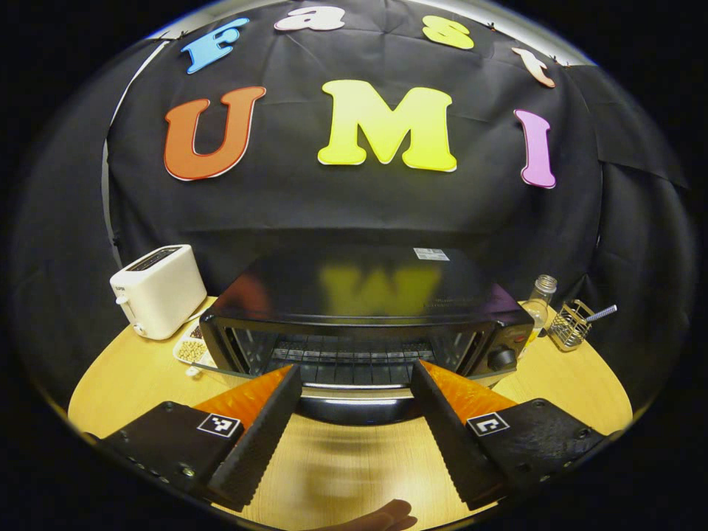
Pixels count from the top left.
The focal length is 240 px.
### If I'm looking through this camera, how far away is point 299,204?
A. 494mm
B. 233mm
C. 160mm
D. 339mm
A. 494mm

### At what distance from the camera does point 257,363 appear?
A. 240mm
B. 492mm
A. 240mm

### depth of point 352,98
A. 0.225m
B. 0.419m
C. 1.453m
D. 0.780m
B. 0.419m

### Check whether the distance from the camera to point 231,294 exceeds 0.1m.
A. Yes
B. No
A. Yes

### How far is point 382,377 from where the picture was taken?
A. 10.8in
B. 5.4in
A. 10.8in

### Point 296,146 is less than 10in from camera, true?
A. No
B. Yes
A. No

